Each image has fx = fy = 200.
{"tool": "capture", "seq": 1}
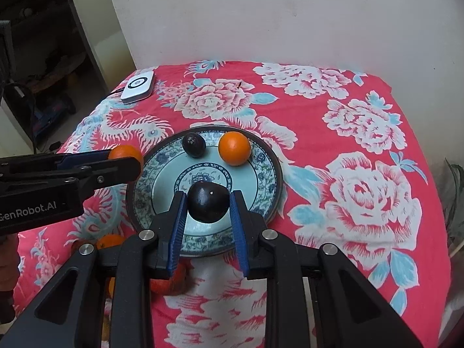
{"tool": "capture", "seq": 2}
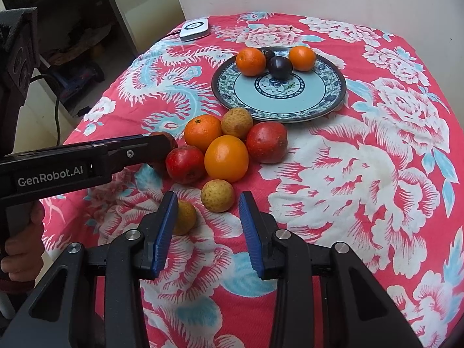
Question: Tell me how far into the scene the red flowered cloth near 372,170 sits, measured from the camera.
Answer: The camera is 121 mm from the red flowered cloth near 372,170.

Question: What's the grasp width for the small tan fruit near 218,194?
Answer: Around 23 mm, I'd say.

